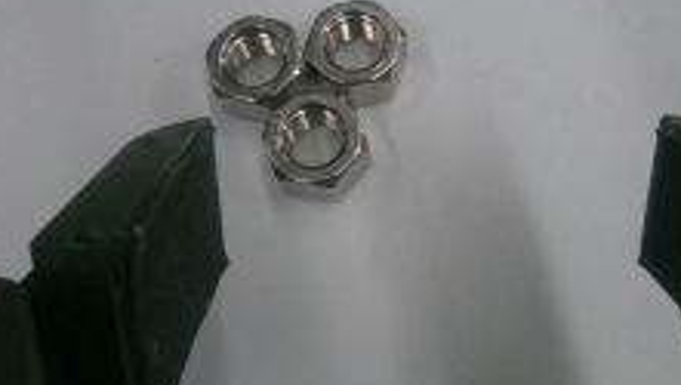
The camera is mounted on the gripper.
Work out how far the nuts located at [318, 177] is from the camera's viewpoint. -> The camera is 14.0 cm from the nuts located at [318, 177].
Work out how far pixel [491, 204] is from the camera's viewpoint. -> The camera is 14.5 cm from pixel [491, 204].
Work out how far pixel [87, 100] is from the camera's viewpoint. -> The camera is 16.2 cm from pixel [87, 100].
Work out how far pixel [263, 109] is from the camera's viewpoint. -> The camera is 14.7 cm from pixel [263, 109].
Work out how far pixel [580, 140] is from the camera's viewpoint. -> The camera is 14.7 cm from pixel [580, 140].
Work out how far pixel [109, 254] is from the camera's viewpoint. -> The camera is 7.0 cm from pixel [109, 254].
